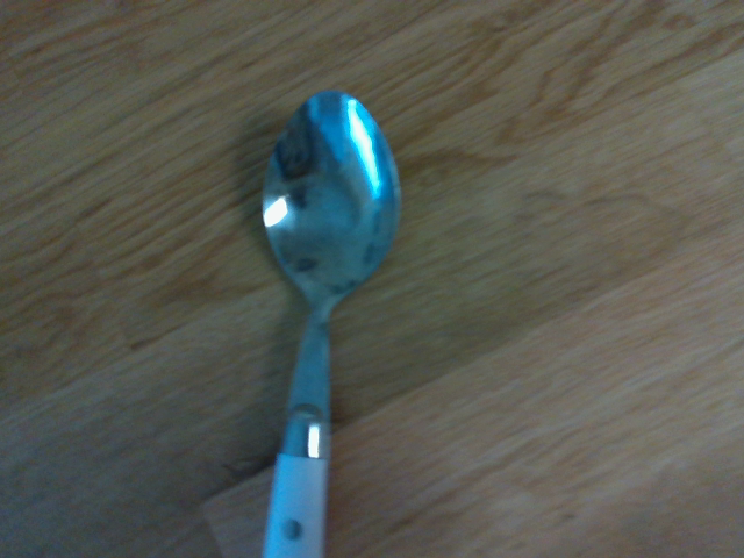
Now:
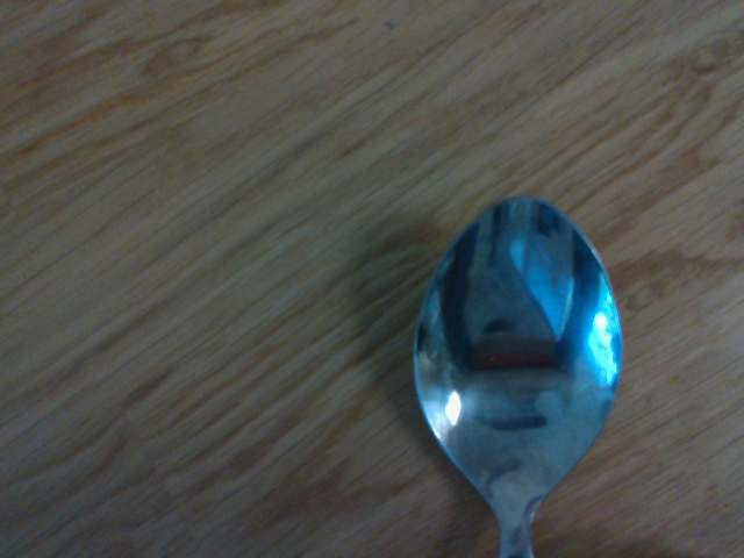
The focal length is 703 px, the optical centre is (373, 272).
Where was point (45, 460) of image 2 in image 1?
[21, 251]
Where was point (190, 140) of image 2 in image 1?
[141, 51]
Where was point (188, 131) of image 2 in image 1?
[140, 46]
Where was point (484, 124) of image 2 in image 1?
[341, 55]
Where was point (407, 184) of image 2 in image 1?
[284, 91]
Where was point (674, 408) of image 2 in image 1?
[439, 250]
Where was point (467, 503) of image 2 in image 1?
[294, 300]
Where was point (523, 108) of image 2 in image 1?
[370, 46]
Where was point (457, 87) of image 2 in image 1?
[327, 29]
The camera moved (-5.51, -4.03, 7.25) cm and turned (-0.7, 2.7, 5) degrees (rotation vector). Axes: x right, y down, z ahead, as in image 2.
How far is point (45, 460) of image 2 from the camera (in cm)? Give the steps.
In image 1: (21, 251)
Lens distortion: small
Corrected for the turn = (21, 251) rotated by (0.7, -2.7, -5) degrees = (-22, 275)
Disparity in y = 275 - 460 = -185 px
Pixels from centre = 275 - 272 = 3 px
Depth = (focal length * move down - pixels from centre * move ahead) / disparity = (703 * (-4.03) - 3 * 7.25) / (-185) = (-2833.09 - 21.75) / (-185) = -2854.84 / (-185) = 15.4 cm
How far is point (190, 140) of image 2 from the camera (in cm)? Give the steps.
In image 1: (141, 51)
Lens distortion: small
Corrected for the turn = (141, 51) rotated by (0.7, -2.7, -5) degrees = (83, 61)
Disparity in x = 83 - 190 = -107 px
Pixels from centre = 83 - 373 = -290 px
Depth = (focal length * move right - pixels from centre * move ahead) / disparity = (703 * (-5.51) - (-290) * 7.25) / (-107) = (-3873.53 - (-2102.5)) / (-107) = -1771.03 / (-107) = 16.6 cm
